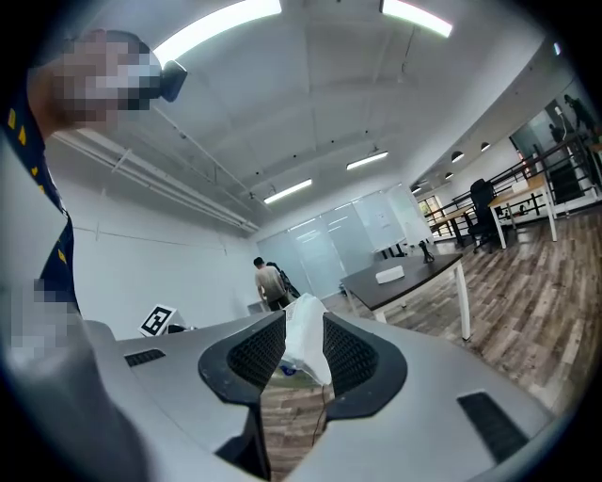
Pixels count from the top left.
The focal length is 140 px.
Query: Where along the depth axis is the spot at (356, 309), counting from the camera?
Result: 173.8 centimeters
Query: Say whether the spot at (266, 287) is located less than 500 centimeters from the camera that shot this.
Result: yes
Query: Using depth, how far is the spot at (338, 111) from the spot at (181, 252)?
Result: 391.9 centimeters
